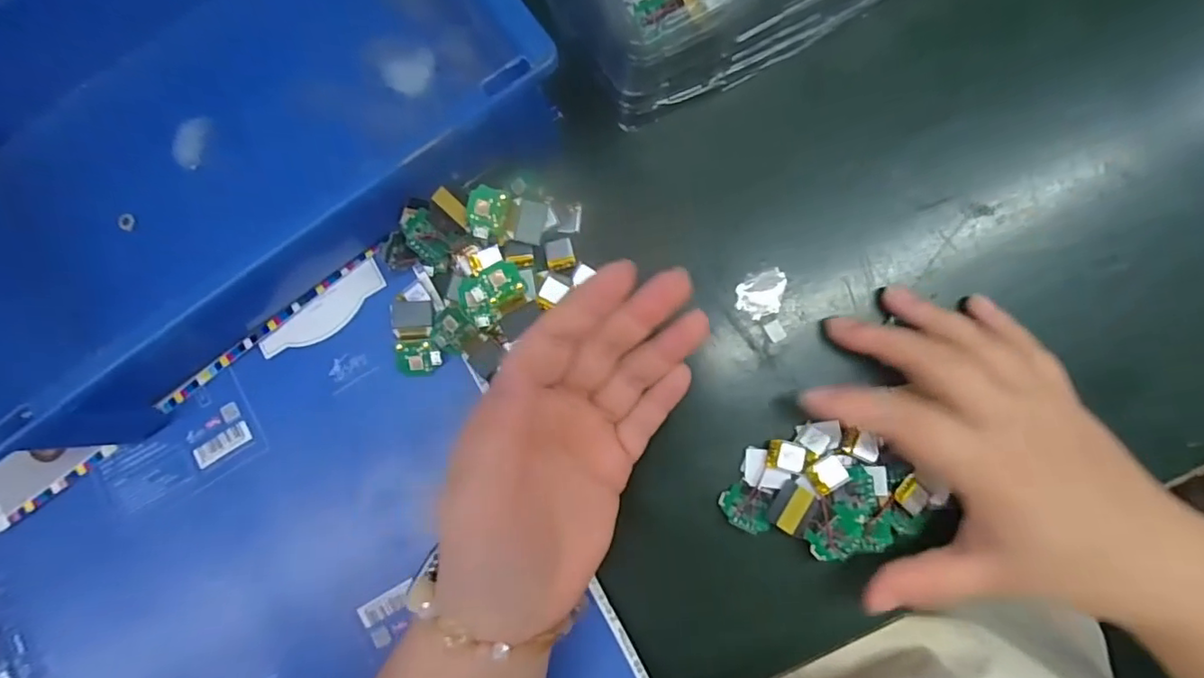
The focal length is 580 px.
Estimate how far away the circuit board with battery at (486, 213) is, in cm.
29.2
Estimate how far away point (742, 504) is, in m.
0.276
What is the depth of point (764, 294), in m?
0.291
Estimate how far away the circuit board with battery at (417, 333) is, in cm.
29.7
